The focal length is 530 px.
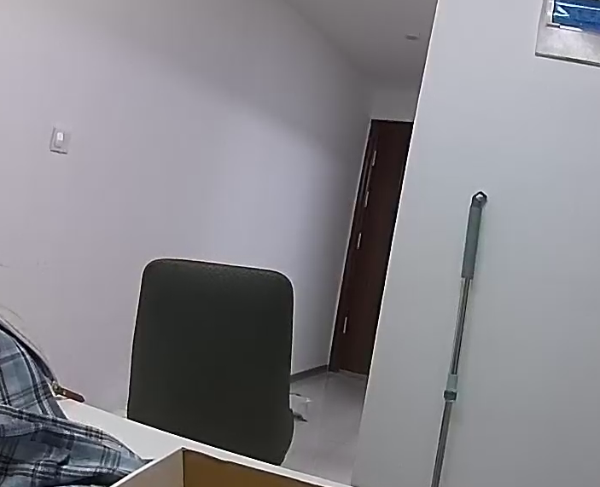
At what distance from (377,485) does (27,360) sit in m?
1.27

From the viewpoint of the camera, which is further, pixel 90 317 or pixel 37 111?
pixel 90 317

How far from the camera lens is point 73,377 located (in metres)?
2.04

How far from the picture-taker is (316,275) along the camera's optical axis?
3.98 meters

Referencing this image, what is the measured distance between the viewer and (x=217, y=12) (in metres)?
2.52

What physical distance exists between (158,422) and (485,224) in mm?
987

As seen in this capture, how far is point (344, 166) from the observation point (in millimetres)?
4151

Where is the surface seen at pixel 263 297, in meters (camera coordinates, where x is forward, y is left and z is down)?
(1.150, 0.081, 0.116)

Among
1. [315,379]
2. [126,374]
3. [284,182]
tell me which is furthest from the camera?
[315,379]

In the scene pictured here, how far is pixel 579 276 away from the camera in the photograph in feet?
4.05

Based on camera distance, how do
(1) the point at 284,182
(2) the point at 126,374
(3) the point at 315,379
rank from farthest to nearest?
(3) the point at 315,379 → (1) the point at 284,182 → (2) the point at 126,374

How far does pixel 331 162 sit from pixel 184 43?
1813mm

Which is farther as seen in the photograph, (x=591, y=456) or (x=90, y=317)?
(x=90, y=317)

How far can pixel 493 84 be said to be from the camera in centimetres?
140.2

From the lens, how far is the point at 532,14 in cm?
136.6

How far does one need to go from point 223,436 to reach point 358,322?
3.18m

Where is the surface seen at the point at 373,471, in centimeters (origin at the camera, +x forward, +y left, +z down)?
(142.6, -20.8, 66.6)

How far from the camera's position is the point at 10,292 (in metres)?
1.73

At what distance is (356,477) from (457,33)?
4.545ft

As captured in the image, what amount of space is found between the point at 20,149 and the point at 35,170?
0.11 meters

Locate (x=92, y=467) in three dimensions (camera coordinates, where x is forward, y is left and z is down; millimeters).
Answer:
(367, 171, 165)

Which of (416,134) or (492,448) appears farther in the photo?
(416,134)

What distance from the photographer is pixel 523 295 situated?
1297 mm
